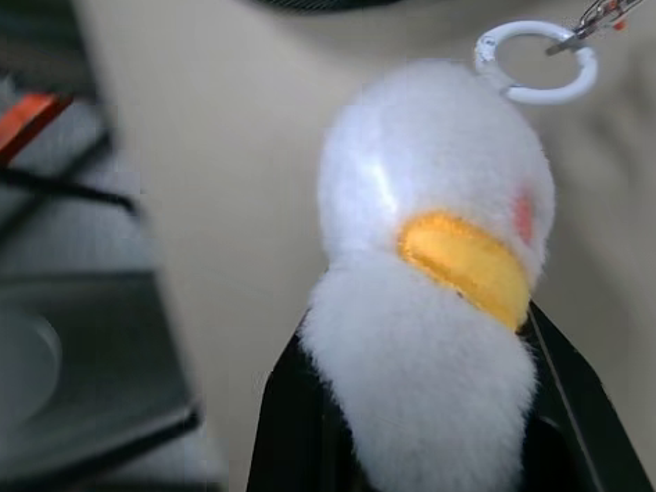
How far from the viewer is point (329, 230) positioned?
0.078m

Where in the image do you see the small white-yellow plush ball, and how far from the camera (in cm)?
(434,232), 6.5 cm

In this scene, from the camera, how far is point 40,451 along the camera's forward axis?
27.1cm

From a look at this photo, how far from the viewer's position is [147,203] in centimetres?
13.9

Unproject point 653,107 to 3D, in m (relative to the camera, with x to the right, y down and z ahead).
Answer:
(0.074, -0.031, 0.118)

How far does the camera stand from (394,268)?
0.066m

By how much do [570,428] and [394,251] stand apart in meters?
0.028

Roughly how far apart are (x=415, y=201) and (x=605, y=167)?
0.239 ft

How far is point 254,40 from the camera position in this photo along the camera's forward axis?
13.8 cm

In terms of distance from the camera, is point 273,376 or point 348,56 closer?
point 273,376

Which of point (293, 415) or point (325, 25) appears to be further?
point (325, 25)

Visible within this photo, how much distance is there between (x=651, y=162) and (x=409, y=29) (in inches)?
2.50

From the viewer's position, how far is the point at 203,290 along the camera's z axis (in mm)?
134

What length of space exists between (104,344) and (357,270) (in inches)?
10.17

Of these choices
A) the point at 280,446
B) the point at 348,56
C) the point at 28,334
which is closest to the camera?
the point at 280,446

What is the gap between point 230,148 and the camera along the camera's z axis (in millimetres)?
138

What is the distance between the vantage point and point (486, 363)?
6.1 cm

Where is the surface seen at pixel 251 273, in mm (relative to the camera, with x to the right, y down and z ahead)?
(-18, 6, 133)
